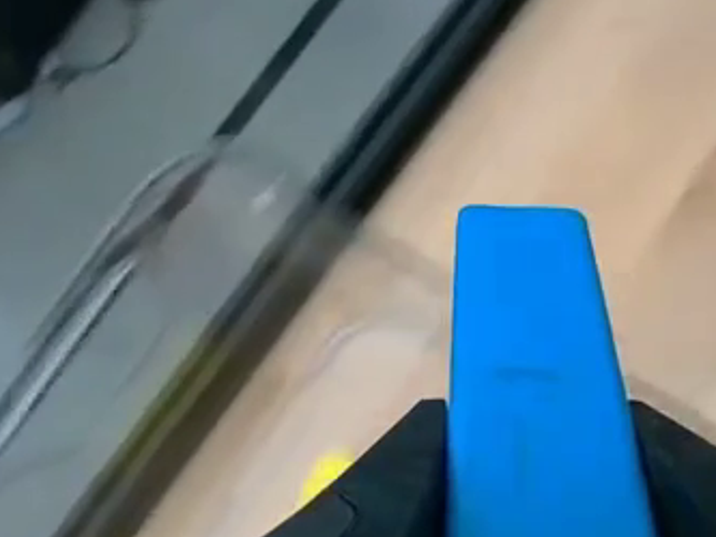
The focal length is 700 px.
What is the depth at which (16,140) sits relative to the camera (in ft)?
6.860

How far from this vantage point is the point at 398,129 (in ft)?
0.991

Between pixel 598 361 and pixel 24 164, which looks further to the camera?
pixel 24 164

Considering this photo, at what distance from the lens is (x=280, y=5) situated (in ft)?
5.864

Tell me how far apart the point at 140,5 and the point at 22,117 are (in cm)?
45.5

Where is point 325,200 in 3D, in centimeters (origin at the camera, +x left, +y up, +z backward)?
(1.2, 2.8, -30.1)

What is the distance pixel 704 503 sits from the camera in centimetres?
6.6

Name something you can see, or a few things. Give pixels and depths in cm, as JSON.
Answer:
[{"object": "blue bar", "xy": [521, 359], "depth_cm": 9.8}]

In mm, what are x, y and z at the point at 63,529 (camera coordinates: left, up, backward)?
(120, -108, -299)

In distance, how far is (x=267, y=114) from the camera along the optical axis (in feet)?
5.127

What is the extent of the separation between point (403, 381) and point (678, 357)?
10.3 cm

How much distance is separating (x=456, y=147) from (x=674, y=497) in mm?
243

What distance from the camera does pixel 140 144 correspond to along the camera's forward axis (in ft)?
5.992

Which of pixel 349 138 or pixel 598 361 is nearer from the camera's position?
pixel 598 361

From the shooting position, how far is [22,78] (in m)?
2.163

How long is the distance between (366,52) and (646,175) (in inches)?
52.11

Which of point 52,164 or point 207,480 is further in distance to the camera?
point 52,164

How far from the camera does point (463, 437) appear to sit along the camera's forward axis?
87 mm
